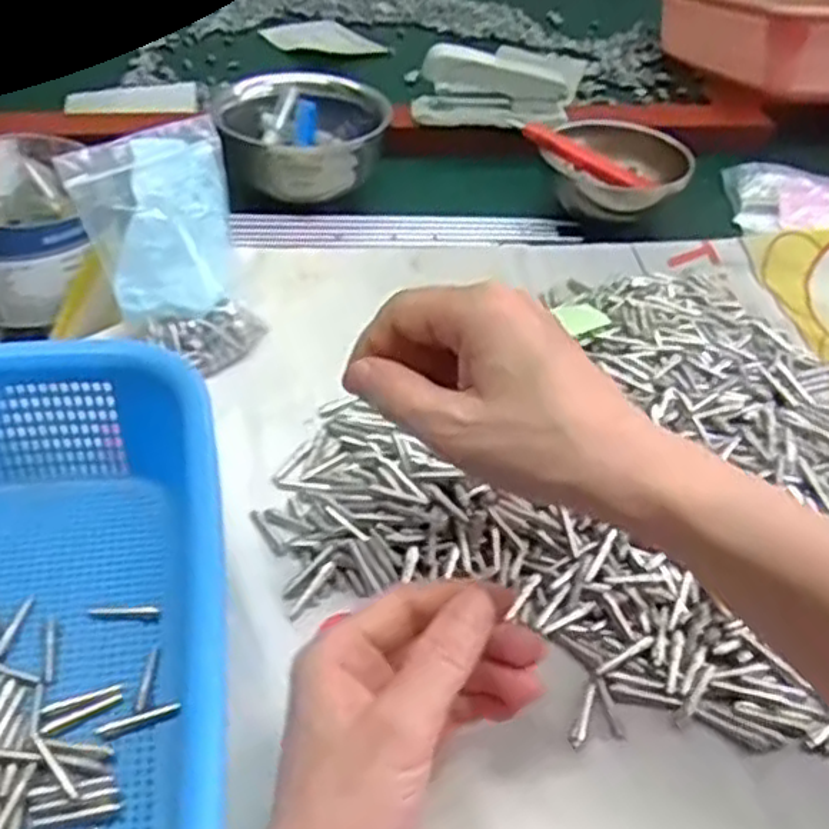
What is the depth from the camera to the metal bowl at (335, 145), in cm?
63.6
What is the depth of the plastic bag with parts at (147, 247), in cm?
47.5
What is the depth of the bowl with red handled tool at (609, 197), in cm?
64.1
